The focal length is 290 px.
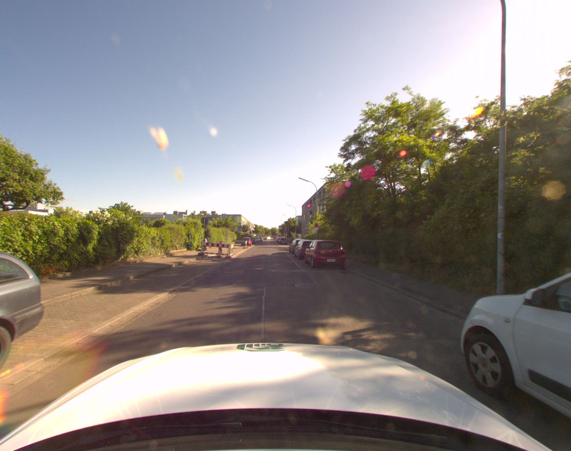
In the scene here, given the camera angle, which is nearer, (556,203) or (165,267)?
(556,203)

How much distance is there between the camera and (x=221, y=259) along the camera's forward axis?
2015cm

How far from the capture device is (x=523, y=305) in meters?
2.81

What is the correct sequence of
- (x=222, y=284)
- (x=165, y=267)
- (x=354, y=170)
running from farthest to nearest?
1. (x=354, y=170)
2. (x=165, y=267)
3. (x=222, y=284)

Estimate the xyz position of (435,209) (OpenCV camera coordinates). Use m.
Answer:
(6.59, -0.67, 13.50)

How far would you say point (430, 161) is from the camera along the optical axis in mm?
17807

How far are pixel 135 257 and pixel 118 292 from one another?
7.64 m

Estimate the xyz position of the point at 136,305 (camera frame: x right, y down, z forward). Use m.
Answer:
(-3.48, 1.85, 6.24)

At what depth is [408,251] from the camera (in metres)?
12.8

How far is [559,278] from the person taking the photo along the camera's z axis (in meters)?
2.59

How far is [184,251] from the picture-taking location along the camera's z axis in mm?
22588

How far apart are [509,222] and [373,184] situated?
30.2 feet

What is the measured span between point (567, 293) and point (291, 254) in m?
24.2

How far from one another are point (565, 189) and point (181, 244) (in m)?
21.5

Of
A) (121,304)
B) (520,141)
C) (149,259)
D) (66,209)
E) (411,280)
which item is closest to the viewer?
(121,304)

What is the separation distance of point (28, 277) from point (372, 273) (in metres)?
12.0

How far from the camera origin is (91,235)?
991 centimetres

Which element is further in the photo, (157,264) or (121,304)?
(157,264)

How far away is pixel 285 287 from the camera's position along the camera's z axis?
8.77 m

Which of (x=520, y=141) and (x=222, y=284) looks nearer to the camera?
(x=520, y=141)

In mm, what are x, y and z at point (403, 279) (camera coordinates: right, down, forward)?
(4323, 1993, 11071)

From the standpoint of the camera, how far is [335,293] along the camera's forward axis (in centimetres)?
820

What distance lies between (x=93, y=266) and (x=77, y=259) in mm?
1260
